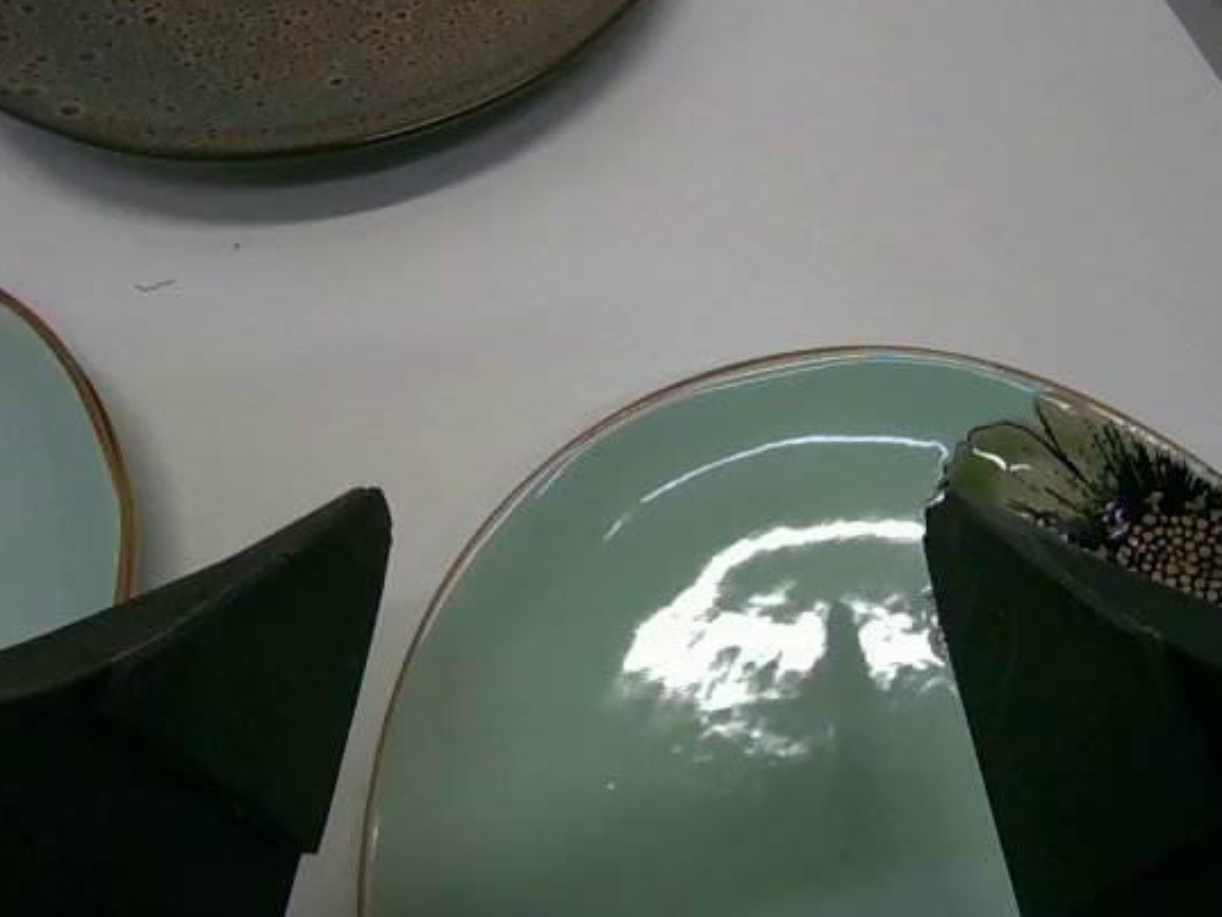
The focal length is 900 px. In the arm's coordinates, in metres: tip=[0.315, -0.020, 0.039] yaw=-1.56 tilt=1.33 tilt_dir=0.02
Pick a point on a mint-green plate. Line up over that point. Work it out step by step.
Mint-green plate: pixel (674, 699)
Where the gripper would land: (665, 588)
Offset right in the image ≈ 0.002 m
Offset up in the image ≈ -0.023 m
Image right, in the arm's axes = (cos(yaw), sin(yaw)) = (cos(-1.56), sin(-1.56)) = (0.011, -1.000)
Image up, in the arm's axes = (-sin(yaw), cos(yaw)) = (1.000, 0.011)
Move = offset right × image right + offset up × image up = 0.002 × (0.011, -1.000) + (-0.023) × (1.000, 0.011) = (-0.023, -0.002) m
Target = tip + move = (0.315, -0.020) + (-0.023, -0.002) = (0.292, -0.022) m
Distance to move = √((-0.023)² + (-0.002)²) = 0.023 m
Lined up before moving (within 0.02 m)? 0.023 ≥ 0.02, so no
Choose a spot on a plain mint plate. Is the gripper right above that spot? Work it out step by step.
Plain mint plate: pixel (28, 474)
Where the gripper would land: (665, 588)
Offset right in the image ≈ -0.145 m
Offset up in the image ≈ 0.026 m
Image right, in the arm's axes = (cos(yaw), sin(yaw)) = (cos(-1.56), sin(-1.56)) = (0.011, -1.000)
Image up, in the arm's axes = (-sin(yaw), cos(yaw)) = (1.000, 0.011)
Move = offset right × image right + offset up × image up = -0.145 × (0.011, -1.000) + 0.026 × (1.000, 0.011) = (0.024, 0.145) m
Target = tip + move = (0.315, -0.020) + (0.024, 0.145) = (0.339, 0.125) m
Distance to move = √(0.024² + 0.145²) = 0.147 m
Lined up (within 0.02 m)? 0.147 ≥ 0.02, so no
